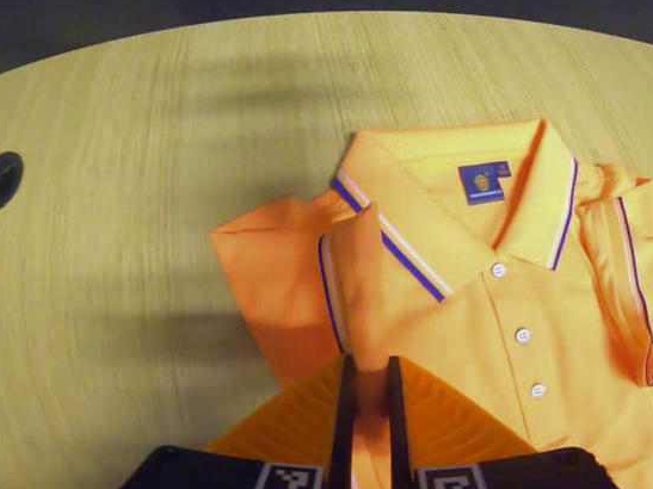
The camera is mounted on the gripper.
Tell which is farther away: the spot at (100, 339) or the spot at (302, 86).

spot at (302, 86)

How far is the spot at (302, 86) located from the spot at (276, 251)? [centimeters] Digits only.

14.5

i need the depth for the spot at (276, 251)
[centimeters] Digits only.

21.6

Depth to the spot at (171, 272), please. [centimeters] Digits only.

21.4

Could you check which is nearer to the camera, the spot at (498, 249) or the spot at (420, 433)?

spot at (420, 433)

